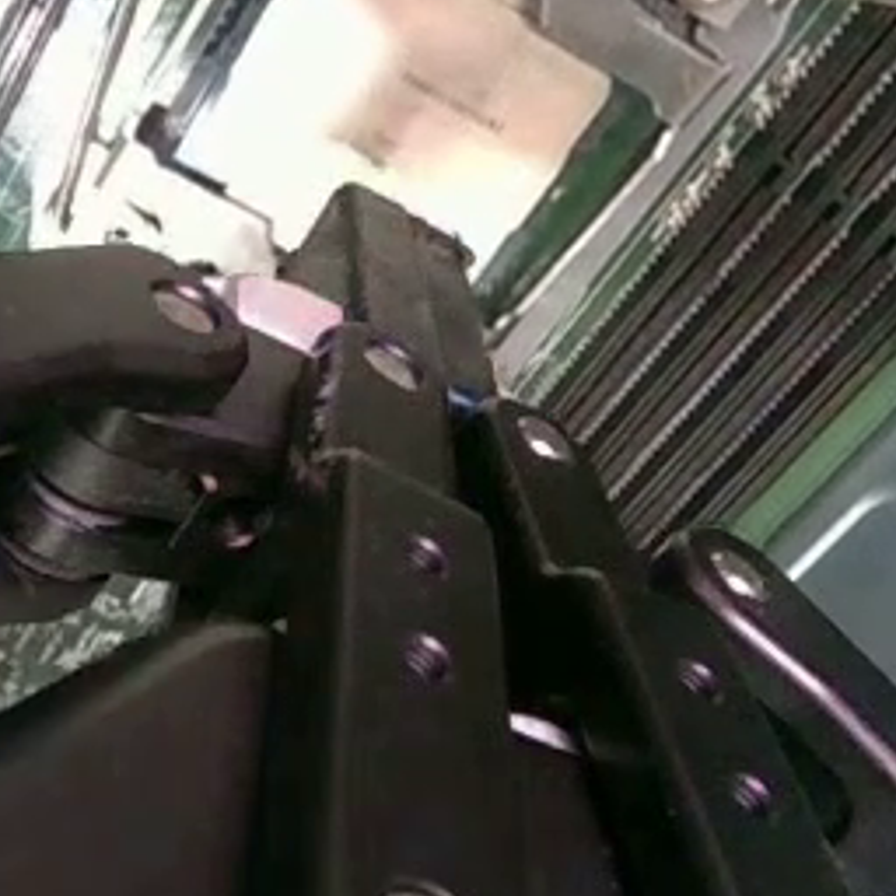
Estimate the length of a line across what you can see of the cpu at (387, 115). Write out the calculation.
Physical size: about 4.4 cm
Endpoints: (258, 29), (531, 212)
Apparent size = sqrt((531 - 258)^2 + (212 - 29)^2) = 329 px
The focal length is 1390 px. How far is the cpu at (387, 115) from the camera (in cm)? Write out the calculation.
Distance from the camera = focal length * physical size / apparent size = 1390 * 4.4 / 329 = 18.6 cm
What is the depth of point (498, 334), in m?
0.20
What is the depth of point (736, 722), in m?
0.09
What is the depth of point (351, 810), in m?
0.07
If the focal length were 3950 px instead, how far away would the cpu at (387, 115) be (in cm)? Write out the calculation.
Distance from the camera = focal length * physical size / apparent size = 3950 * 4.4 / 329 = 52.8 cm
